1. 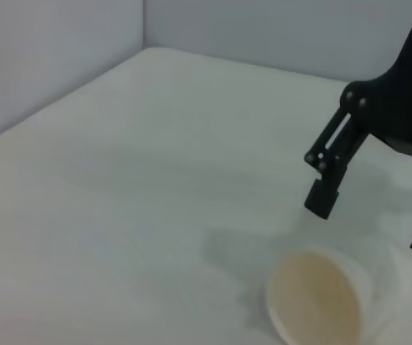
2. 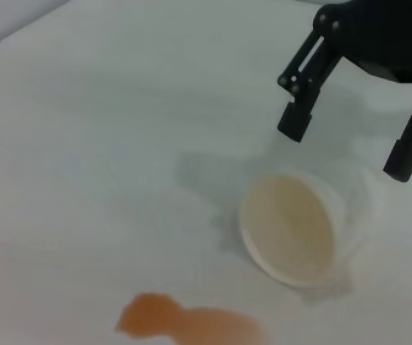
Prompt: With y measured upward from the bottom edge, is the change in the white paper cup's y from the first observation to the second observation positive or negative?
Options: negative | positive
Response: positive

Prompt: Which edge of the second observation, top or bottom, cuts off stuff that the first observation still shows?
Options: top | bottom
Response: top

